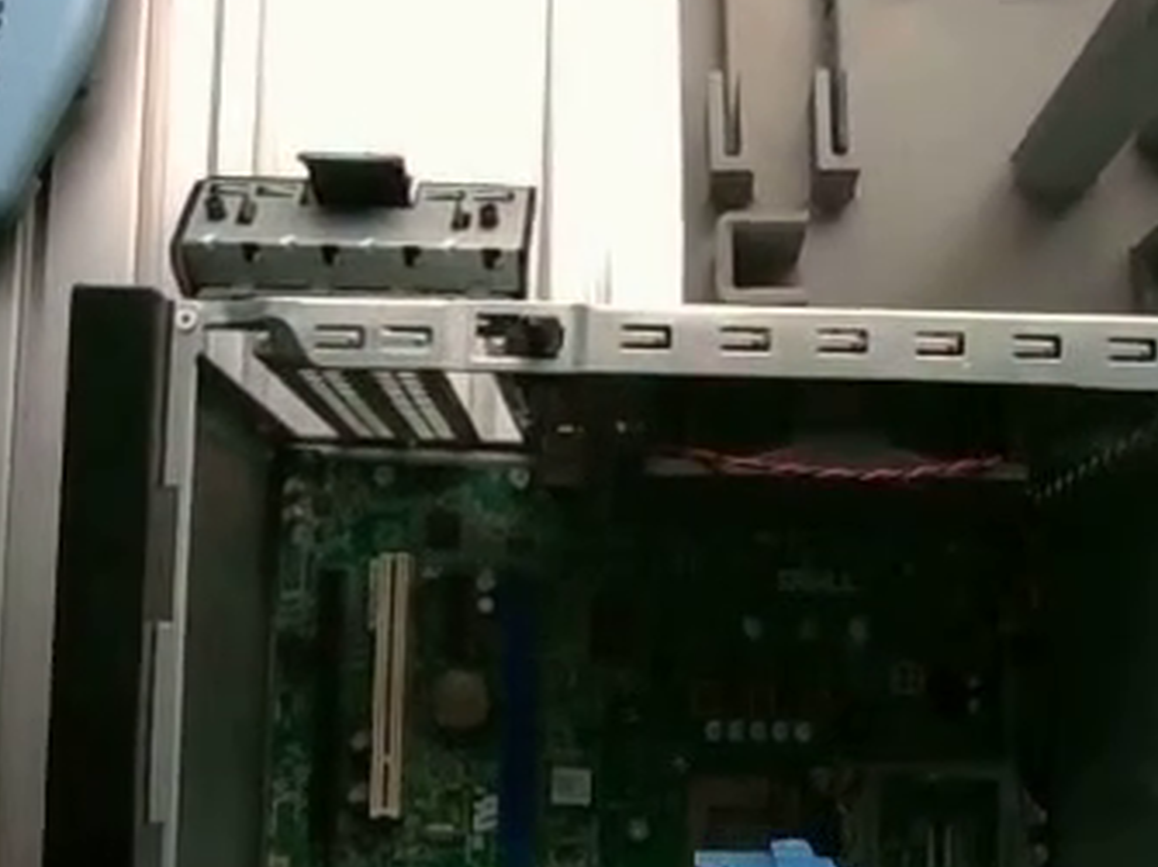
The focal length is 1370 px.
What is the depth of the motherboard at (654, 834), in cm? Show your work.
True size: about 24.8 cm
Edge pixels: (268, 826), (1039, 843)
Size in pixels = sqrt((1039 - 268)^2 + (843 - 826)^2) = 771 px
Depth = focal length * true size / size in pixels = 1370 * 24.8 / 771 = 44.1 cm
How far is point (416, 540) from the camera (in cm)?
45.5
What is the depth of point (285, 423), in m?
0.425
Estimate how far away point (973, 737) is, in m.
0.449
